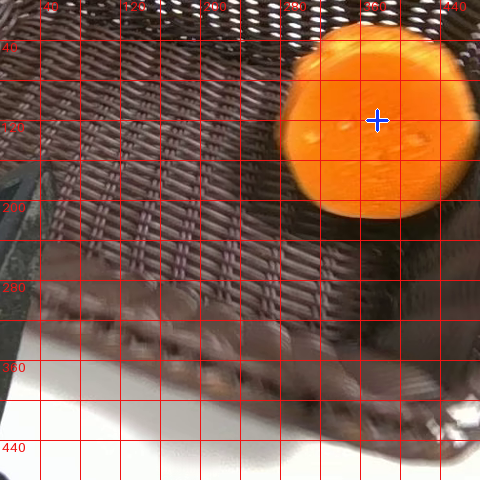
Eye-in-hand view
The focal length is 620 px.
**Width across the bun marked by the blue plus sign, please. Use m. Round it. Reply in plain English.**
The breadth of the bun marked by the blue plus sign is about 0.08 m.

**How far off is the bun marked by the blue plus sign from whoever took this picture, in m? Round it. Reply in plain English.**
The distance from the camera to the bun marked by the blue plus sign is 0.25 m.

